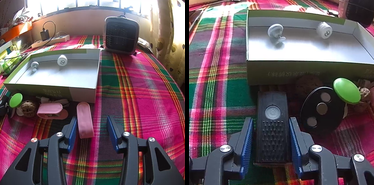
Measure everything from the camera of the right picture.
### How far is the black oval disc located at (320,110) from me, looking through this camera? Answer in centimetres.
It's 11.6cm away.

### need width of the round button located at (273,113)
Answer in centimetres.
It measures about 1.3cm.

